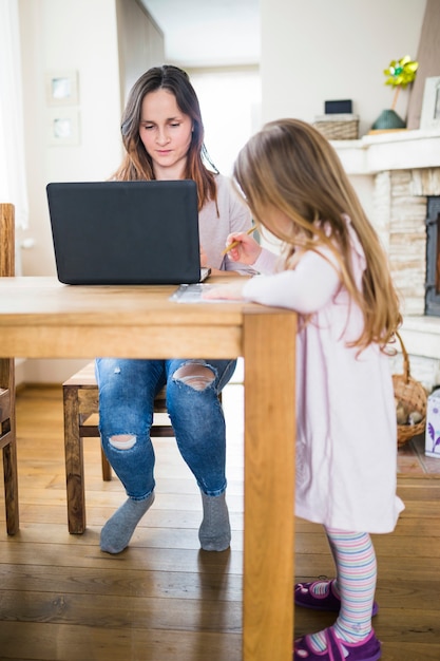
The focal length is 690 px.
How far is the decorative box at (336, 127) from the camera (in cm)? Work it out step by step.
Edges: (313, 125), (359, 123)
True span ~ 21.1 cm
Span in the image = sqrt((359 - 313)**2 + (125 - 123)**2) = 46 px
Depth = focal length * true span / span in the image = 690 * 21.1 / 46 = 316.5 cm
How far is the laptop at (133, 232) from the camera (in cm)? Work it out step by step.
Edges: (51, 231), (199, 231)
True span ~ 27.2 cm
Span in the image = 199 - 51 = 148 px
Depth = focal length * true span / span in the image = 690 * 27.2 / 148 = 126.8 cm
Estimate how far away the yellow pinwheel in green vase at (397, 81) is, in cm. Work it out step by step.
Edges: (402, 57), (387, 130)
True span ~ 33.8 cm
Span in the image = sqrt((402 - 387)**2 + (130 - 57)**2) = 75 px
Depth = focal length * true span / span in the image = 690 * 33.8 / 75 = 311.0 cm
